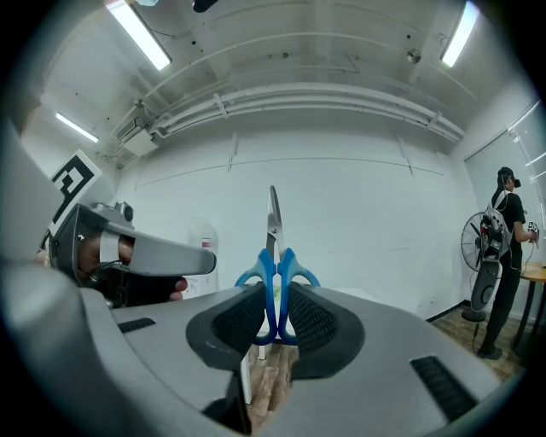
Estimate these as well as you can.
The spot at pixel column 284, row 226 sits 131.6 centimetres from the camera.
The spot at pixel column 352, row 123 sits 149.0 centimetres from the camera.
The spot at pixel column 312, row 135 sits 152.5 centimetres from the camera.
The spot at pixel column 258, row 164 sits 152.9 centimetres from the camera.
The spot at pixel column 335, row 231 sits 122.3 centimetres from the camera.
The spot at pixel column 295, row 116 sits 164.8 centimetres from the camera.
